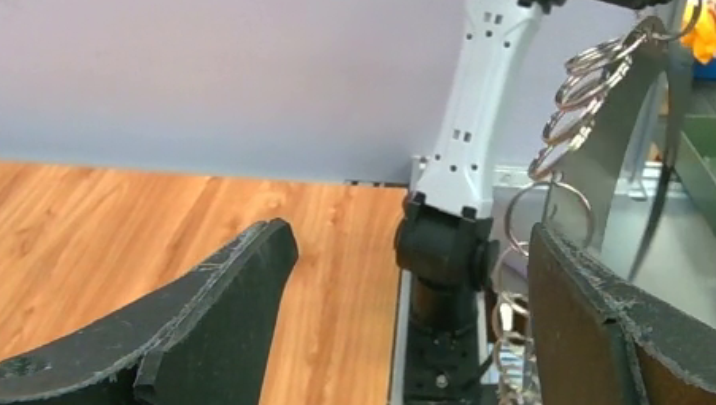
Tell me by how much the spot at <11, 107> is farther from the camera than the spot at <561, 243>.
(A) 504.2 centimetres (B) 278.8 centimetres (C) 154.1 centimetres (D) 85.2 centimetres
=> (D) 85.2 centimetres
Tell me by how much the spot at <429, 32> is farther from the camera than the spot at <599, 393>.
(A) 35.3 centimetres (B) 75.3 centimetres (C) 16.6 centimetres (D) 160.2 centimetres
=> (B) 75.3 centimetres
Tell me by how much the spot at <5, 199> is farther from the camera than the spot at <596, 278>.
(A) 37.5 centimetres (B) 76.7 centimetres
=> (B) 76.7 centimetres
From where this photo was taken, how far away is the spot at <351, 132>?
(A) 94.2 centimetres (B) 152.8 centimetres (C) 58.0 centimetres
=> (A) 94.2 centimetres
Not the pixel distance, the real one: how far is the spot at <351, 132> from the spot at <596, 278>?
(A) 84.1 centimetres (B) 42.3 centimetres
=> (A) 84.1 centimetres
